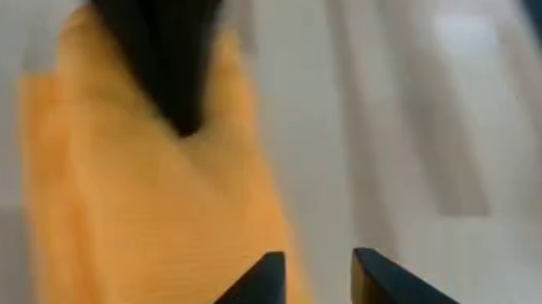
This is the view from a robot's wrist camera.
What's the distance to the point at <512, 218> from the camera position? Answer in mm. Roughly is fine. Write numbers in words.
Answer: two hundred eight millimetres
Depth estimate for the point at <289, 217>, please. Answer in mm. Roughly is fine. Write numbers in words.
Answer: one hundred eighty-seven millimetres
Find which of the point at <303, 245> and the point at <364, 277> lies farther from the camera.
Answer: the point at <303, 245>
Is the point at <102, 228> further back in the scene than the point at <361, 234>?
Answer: no
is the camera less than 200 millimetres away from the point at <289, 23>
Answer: no
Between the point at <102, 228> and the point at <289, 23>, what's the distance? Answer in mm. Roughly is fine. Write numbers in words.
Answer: one hundred forty millimetres
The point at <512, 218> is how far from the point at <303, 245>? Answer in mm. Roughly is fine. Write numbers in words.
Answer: ninety-one millimetres
